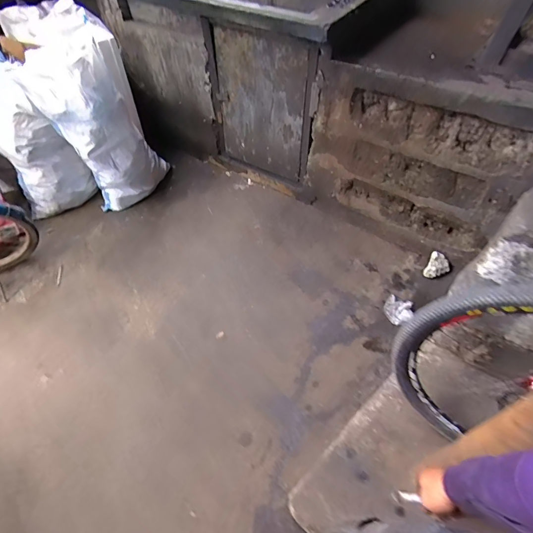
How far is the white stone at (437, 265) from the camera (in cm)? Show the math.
Edges: (442, 253), (430, 279)
Real size ≈ 13.8 cm
Apparent size = √((442 − 430)² + (279 − 253)²) = 29 px
Focal length ≈ 350 px
Depth = focal length × real size / apparent size = 350 × 13.8 / 29 = 166.6 cm
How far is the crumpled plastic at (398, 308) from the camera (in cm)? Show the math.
Edges: (394, 294), (394, 325)
Real size ≈ 13.8 cm
Apparent size = 325 − 294 = 31 px
Depth = focal length × real size / apparent size = 350 × 13.8 / 31 = 155.8 cm
